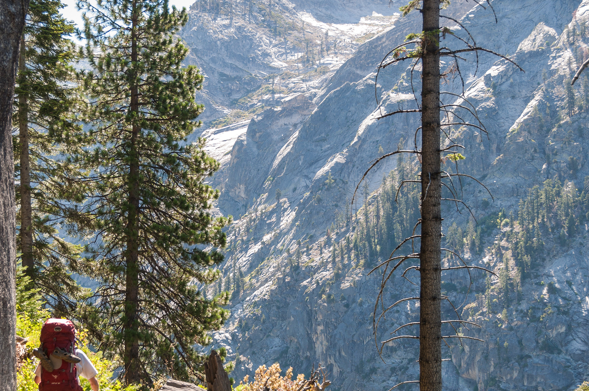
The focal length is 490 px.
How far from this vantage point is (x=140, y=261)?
1286 centimetres

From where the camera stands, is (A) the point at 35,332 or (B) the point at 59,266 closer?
(A) the point at 35,332

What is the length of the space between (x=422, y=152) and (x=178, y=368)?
9060 millimetres

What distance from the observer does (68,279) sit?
14585 millimetres

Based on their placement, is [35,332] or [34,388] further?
[35,332]

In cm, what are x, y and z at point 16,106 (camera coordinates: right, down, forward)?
(-748, -238, 1285)

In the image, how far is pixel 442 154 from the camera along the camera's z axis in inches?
334

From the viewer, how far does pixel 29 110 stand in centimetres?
1367

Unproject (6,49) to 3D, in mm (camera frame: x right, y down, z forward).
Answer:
(-3936, -1982, 6571)

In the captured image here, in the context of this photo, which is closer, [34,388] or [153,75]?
[34,388]

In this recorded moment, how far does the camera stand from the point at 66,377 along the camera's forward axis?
476 cm

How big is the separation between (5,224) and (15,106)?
774cm

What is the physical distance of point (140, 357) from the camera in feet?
42.2

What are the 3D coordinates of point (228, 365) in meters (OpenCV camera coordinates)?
(-1.69, 4.29, 11.99)

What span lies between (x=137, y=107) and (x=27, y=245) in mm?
5008

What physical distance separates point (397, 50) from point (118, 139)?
331 inches

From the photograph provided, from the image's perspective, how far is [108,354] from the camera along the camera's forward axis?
12.8m

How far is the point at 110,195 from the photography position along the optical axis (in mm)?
12940

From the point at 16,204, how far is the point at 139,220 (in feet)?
16.8

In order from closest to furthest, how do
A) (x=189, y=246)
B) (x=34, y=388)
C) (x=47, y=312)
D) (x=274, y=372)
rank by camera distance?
(x=34, y=388) < (x=274, y=372) < (x=47, y=312) < (x=189, y=246)

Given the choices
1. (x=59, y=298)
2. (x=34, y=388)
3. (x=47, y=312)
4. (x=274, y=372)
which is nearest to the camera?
(x=34, y=388)

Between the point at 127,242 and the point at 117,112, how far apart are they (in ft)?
12.0

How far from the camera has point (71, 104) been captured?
13902 mm
